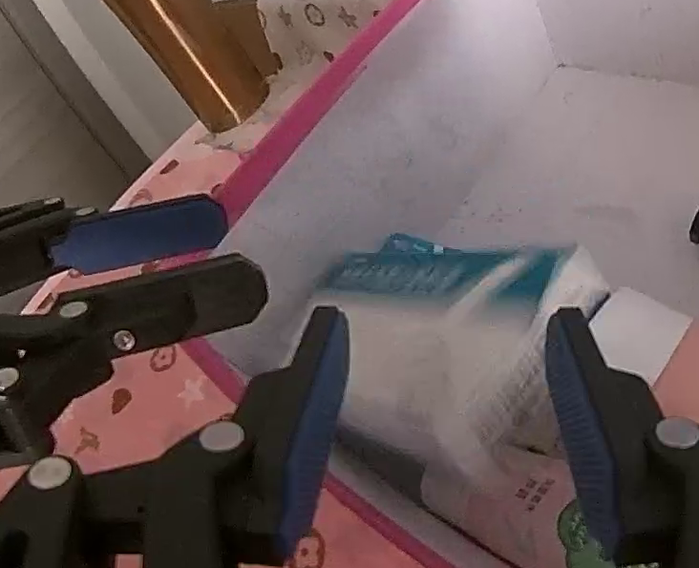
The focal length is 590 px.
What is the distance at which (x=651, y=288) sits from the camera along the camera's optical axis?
20.7cm

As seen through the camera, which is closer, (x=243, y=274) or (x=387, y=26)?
(x=243, y=274)

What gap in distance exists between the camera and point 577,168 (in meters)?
0.260

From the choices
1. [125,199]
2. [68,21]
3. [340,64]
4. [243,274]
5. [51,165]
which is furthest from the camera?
[51,165]

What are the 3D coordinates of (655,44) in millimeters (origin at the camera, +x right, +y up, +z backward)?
(148, 114, -239)

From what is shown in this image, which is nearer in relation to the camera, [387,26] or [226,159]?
[387,26]

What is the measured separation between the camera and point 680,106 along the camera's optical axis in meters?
0.243

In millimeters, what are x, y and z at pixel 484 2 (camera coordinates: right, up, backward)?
(62, 133, -250)

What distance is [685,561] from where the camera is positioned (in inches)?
2.11

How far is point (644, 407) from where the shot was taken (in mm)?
82

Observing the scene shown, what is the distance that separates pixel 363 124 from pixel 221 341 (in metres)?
0.103

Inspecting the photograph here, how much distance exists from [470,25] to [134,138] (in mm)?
1326

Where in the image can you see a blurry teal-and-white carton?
(457,304)

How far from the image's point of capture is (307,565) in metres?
0.222

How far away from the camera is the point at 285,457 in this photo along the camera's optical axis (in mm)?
81

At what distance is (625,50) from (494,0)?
7.4 cm

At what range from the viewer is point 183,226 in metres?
0.187
